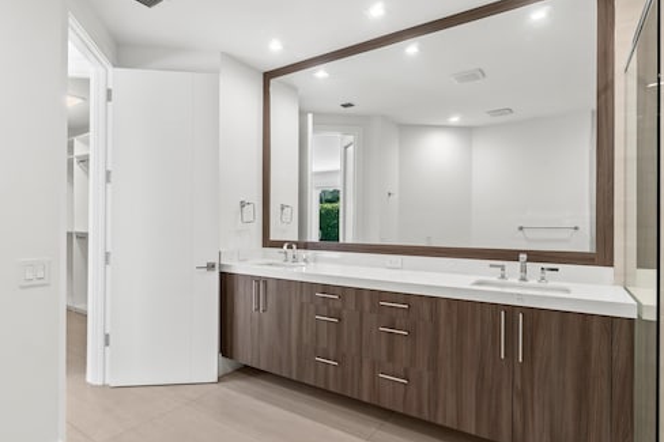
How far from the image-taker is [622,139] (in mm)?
2205

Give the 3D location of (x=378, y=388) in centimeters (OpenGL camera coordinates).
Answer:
(27, -99, -234)

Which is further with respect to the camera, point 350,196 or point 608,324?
point 350,196

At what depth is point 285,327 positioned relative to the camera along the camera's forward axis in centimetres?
272

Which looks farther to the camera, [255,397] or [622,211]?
[255,397]

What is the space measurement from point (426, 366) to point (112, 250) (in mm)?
2283

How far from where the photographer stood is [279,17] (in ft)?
8.69

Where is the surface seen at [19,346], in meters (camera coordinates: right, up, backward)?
(-1.39, -0.56, -1.59)

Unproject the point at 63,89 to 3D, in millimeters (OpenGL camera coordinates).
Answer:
(-1356, 665, -1823)

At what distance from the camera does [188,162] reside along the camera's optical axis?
2889 millimetres

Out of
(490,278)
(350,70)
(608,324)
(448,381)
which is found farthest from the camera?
(350,70)

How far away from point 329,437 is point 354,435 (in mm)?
146

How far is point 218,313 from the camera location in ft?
9.81

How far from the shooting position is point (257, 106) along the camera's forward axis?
349 centimetres

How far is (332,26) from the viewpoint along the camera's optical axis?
2788 mm

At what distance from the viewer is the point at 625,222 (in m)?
2.19

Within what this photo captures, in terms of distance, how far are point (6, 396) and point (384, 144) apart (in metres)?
2.68

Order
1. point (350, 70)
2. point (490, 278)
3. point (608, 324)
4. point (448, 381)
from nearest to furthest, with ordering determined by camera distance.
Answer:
point (608, 324) → point (448, 381) → point (490, 278) → point (350, 70)

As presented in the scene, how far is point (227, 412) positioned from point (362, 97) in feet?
8.15

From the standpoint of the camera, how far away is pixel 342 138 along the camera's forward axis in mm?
3184

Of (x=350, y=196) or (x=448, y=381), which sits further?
(x=350, y=196)

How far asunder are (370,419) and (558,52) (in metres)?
2.48

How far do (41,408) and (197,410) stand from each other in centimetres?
100
